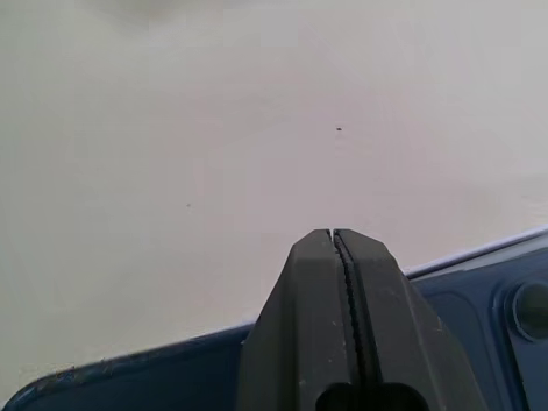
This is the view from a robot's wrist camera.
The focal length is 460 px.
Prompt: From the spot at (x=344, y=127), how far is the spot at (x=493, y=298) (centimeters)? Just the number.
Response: 7.3

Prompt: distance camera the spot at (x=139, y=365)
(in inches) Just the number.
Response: 3.9

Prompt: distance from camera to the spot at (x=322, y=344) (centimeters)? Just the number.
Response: 6.2

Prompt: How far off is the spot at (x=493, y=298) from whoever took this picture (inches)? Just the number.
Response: 4.4

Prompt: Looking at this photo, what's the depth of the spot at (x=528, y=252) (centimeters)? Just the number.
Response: 12.9

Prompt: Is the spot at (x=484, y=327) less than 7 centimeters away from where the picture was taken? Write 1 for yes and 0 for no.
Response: 0

